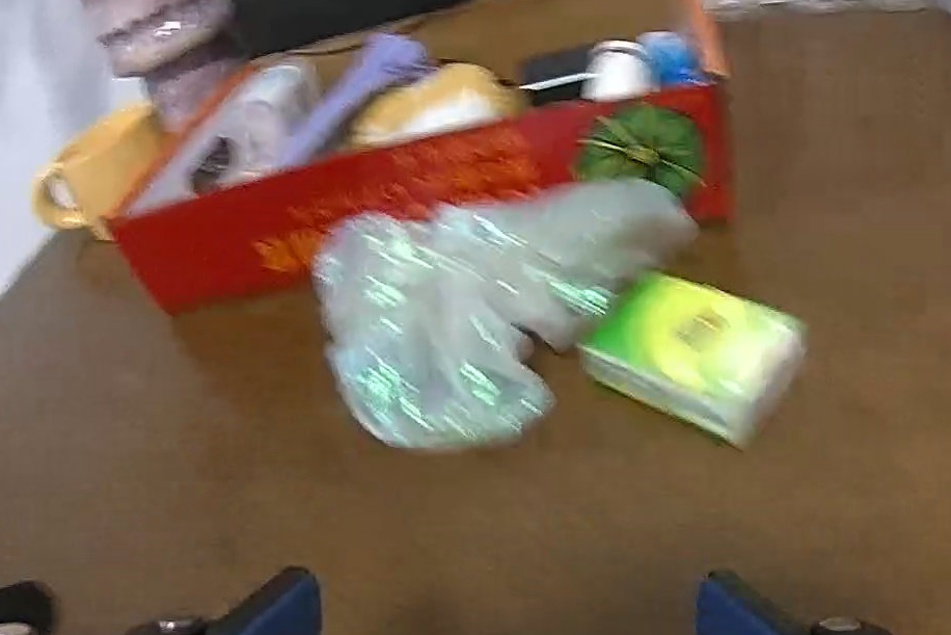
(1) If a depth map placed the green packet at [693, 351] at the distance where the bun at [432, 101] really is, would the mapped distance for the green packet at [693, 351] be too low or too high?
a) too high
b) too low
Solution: a) too high
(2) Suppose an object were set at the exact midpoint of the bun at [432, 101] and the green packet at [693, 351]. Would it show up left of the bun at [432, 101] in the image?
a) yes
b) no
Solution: b) no
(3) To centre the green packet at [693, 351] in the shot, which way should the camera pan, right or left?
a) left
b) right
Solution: b) right
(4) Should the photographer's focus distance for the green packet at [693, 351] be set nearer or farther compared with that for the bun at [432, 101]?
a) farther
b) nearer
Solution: b) nearer
